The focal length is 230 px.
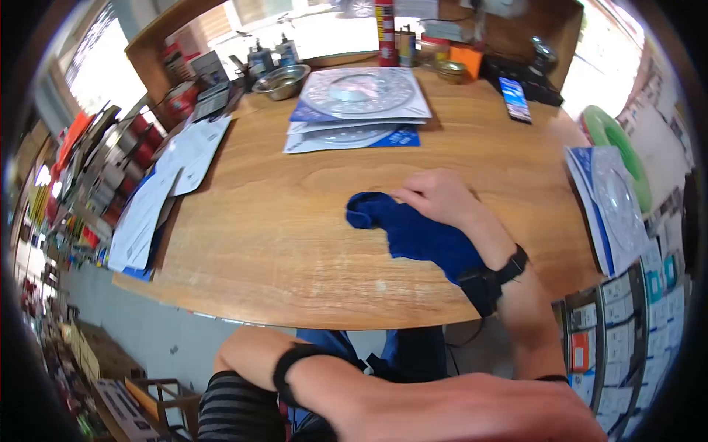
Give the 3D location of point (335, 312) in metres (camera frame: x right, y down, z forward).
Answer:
(-0.028, 0.121, 0.291)

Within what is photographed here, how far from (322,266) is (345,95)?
1.190 feet

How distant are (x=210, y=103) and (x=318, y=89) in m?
0.42

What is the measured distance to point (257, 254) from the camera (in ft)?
1.13

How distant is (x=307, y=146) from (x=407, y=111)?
21.4 cm

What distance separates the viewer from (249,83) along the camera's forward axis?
0.59m

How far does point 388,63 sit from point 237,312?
767 millimetres

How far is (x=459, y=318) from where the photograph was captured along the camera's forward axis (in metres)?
0.27

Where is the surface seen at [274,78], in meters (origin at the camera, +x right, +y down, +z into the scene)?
(-0.249, -0.442, 0.561)

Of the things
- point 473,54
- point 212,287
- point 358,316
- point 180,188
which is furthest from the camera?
point 473,54

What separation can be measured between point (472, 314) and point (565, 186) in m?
0.35

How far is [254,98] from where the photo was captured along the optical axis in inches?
23.82

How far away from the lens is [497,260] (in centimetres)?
24.0

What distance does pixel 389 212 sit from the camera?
31.0 centimetres

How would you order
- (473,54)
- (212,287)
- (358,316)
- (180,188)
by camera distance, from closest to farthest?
(358,316)
(212,287)
(180,188)
(473,54)

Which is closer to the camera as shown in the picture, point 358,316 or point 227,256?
point 358,316

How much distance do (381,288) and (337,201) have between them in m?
0.15

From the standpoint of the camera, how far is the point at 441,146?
0.41 metres

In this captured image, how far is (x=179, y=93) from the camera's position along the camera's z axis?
21.25 inches

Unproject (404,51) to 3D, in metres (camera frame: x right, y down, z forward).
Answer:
(0.156, -0.546, 0.556)

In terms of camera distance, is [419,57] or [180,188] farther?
[419,57]

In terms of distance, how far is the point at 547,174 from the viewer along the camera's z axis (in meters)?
0.34

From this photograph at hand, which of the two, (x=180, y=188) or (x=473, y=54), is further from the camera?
(x=473, y=54)
